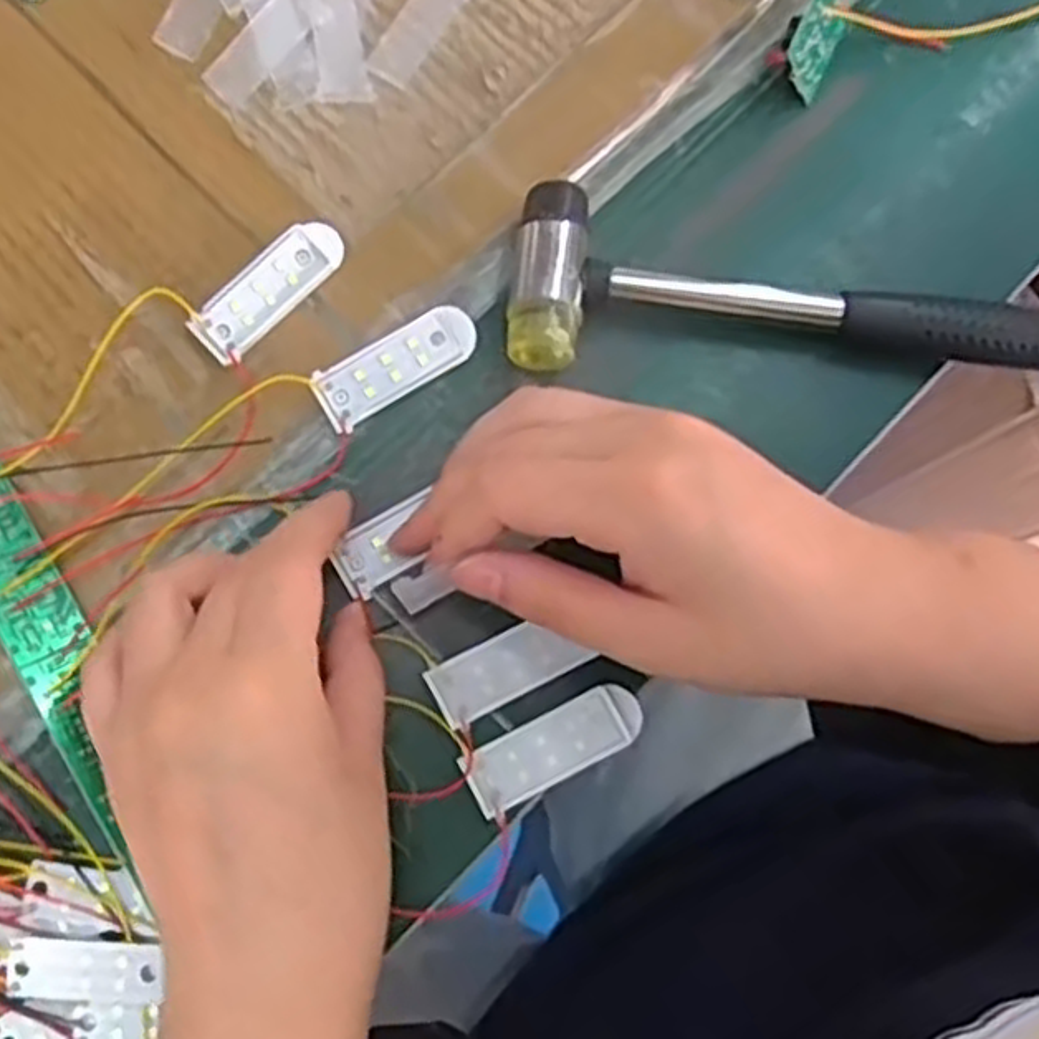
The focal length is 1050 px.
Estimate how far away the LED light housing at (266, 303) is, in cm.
35.4
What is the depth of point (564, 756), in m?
0.322
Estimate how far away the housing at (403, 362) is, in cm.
34.8
